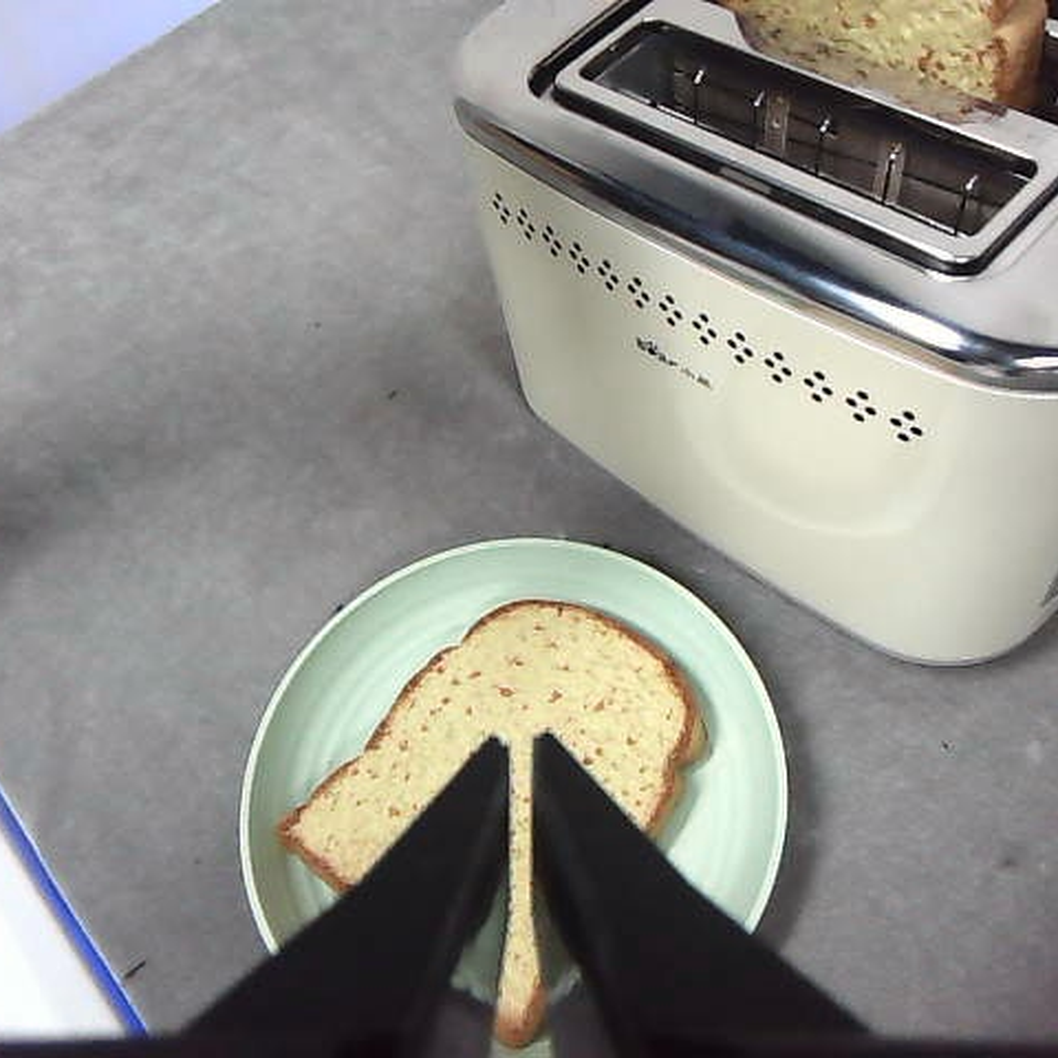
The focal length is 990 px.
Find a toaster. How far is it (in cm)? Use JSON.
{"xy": [805, 419], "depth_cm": 29.8}
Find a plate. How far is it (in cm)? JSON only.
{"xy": [344, 708], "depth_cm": 40.2}
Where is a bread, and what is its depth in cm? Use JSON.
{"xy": [543, 693], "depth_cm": 38.4}
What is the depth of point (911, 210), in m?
0.310
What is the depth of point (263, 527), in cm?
47.9
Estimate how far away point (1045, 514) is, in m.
0.282
